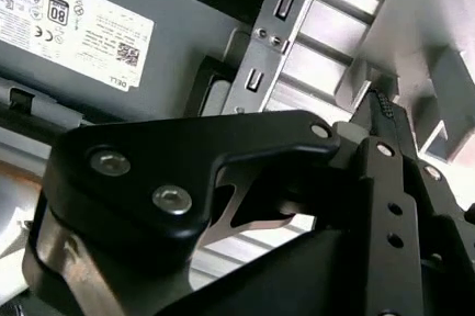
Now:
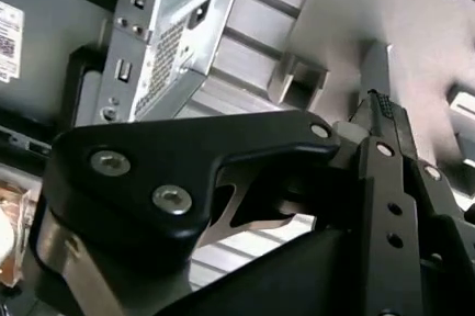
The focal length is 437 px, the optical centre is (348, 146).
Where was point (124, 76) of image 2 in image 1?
[253, 85]
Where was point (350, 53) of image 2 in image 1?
[420, 59]
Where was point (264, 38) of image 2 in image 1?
[336, 44]
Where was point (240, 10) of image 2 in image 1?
[315, 16]
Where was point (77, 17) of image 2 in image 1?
[206, 27]
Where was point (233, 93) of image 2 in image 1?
[299, 98]
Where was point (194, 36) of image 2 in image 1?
hidden
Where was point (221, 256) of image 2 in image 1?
hidden
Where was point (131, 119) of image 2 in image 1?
hidden
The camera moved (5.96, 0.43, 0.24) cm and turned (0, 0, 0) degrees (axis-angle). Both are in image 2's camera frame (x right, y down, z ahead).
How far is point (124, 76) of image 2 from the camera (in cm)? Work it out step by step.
Same point in image 1: (253, 85)
Lens distortion: small
Corrected for the turn = (253, 85) rotated by (0, 0, 0) degrees = (253, 85)
Shift in x = 253 - 124 = 129 px
Pixels from centre = 253 - 348 = -95 px
Depth = (focal length * move right - pixels from centre * move ahead) / shift = (437 * 5.96 - (-95) * 0.24) / 129 = (2604.52 - (-22.8)) / 129 = 2627.32 / 129 = 20.4 cm
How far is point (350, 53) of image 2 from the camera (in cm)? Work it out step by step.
Same point in image 1: (420, 59)
Lens distortion: small
Corrected for the turn = (420, 59) rotated by (0, 0, 0) degrees = (420, 59)
Shift in x = 420 - 350 = 70 px
Pixels from centre = 420 - 348 = 72 px
Depth = (focal length * move right - pixels from centre * move ahead) / shift = (437 * 5.96 - 72 * 0.24) / 70 = (2604.52 - 17.28) / 70 = 2587.24 / 70 = 37.0 cm
